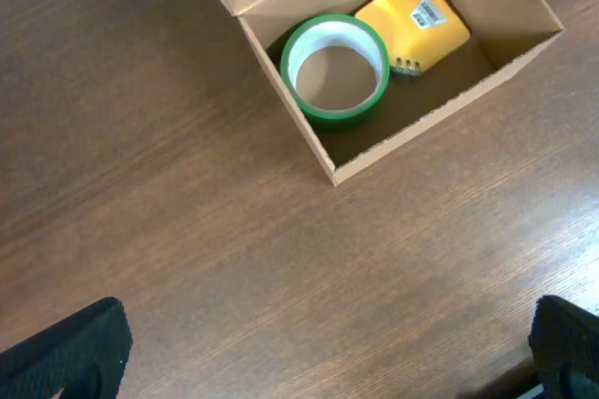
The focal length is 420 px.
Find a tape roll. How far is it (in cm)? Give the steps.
Pixel: (332, 30)
Edge pixels: (308, 20), (365, 114)
Span in the image = √((365 - 308)² + (114 - 20)²) = 110 px
Real span ≈ 9.2 cm
Distance = focal length × real span / span in the image = 420 × 9.2 / 110 = 35.1 cm
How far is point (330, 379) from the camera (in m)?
0.359
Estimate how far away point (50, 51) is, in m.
0.400
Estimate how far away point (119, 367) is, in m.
0.092
